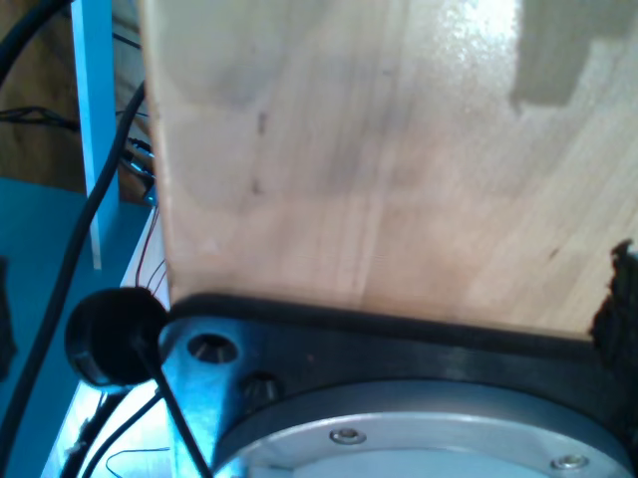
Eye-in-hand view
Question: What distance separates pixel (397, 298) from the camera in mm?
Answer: Estimated at 133 mm.

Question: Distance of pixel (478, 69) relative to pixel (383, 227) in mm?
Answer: About 36 mm.

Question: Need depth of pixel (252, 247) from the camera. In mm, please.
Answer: 124 mm, roughly.

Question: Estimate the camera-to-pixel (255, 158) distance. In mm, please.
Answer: I'd say 109 mm.

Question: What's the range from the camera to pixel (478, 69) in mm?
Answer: Close to 95 mm.

